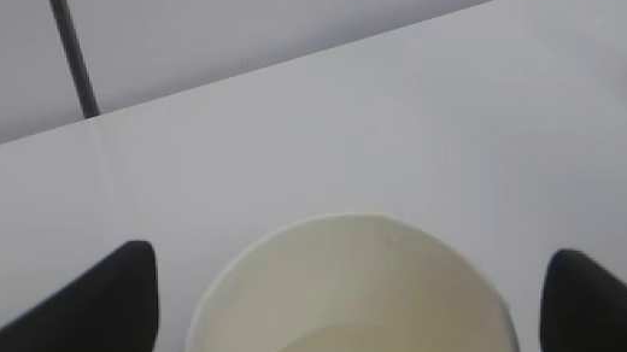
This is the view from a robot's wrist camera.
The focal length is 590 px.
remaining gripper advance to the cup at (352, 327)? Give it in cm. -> I'd say 3.8cm.
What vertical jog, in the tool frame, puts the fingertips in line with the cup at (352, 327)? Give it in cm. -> Go 4.7cm down.
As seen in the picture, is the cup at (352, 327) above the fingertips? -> No.
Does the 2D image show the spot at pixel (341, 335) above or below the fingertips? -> In the 2D image, the spot at pixel (341, 335) is below the fingertips.
